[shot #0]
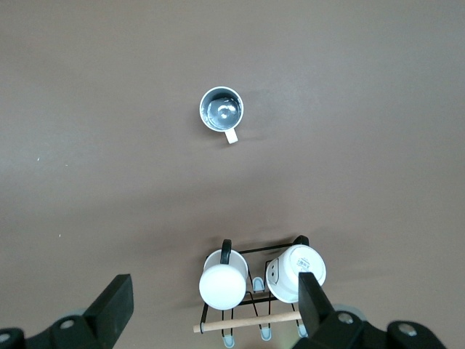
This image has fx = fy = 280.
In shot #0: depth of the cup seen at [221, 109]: 23.7 in
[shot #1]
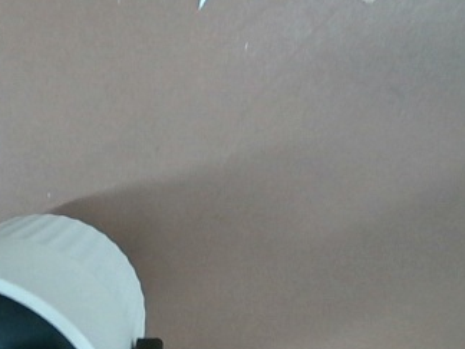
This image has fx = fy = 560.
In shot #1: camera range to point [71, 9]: 8.4 in
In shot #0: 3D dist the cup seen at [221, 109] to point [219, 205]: 8.4 in
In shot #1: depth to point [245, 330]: 9.1 in
